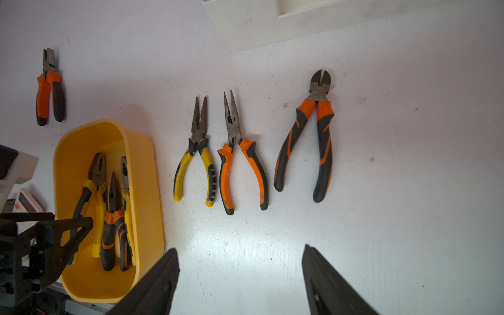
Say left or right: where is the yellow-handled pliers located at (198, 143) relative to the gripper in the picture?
left

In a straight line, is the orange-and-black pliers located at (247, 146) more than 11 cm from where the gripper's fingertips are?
yes

